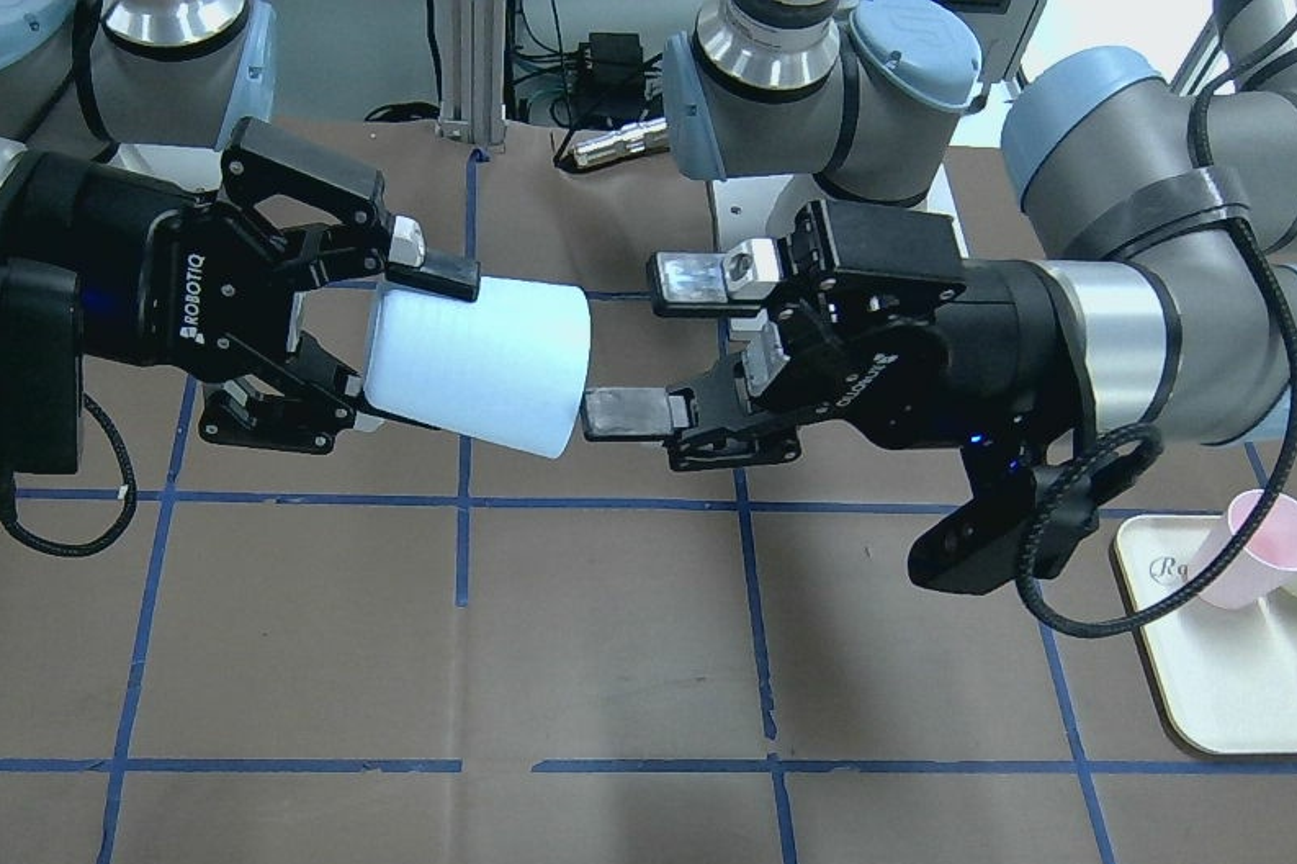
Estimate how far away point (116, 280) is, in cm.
43.2
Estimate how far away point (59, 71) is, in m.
0.91
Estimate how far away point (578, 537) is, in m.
0.95
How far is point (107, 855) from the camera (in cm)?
80.4
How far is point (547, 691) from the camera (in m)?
0.89
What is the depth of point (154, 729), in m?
0.86
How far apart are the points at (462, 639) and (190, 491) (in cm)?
26.9
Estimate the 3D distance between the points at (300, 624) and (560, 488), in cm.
25.0
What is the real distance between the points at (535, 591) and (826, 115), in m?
0.46
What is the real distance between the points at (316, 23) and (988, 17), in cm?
130.4
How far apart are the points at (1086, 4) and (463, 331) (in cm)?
284.6
